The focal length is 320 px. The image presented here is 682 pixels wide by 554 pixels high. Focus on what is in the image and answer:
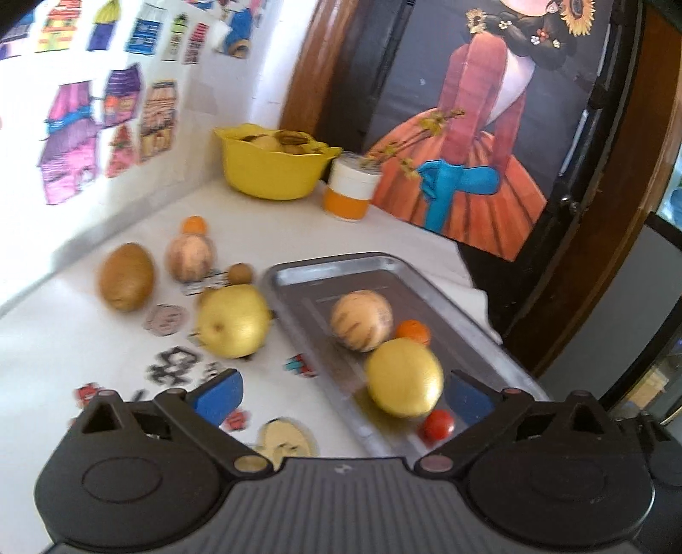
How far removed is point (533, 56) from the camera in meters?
0.575

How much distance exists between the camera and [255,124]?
0.576 metres

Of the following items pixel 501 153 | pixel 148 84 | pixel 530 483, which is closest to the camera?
pixel 530 483

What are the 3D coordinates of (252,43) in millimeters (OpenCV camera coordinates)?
(-162, -444, 415)

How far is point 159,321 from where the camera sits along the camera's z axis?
0.232 m

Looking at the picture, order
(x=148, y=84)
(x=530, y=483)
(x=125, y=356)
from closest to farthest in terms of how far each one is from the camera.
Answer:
1. (x=530, y=483)
2. (x=125, y=356)
3. (x=148, y=84)

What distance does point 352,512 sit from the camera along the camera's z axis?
46 mm

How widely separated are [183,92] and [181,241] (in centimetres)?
22.8

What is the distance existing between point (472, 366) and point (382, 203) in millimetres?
662

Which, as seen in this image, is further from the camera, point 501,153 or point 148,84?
point 501,153

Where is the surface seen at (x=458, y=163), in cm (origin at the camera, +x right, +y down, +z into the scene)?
(32.1, -36.2, 78.9)

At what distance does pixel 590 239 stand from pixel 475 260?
396 millimetres

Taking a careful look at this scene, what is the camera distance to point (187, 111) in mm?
344

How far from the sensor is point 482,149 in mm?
758

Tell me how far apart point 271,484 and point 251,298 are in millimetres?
180

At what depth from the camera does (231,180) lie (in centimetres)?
47.3

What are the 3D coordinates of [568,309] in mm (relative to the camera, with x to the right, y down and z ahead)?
(673, 50, 768)

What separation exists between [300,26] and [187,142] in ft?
1.136

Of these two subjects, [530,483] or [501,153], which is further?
[501,153]

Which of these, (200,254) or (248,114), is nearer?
(200,254)

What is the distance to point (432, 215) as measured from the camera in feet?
2.905

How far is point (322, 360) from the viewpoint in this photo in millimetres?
242

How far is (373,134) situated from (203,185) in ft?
1.601
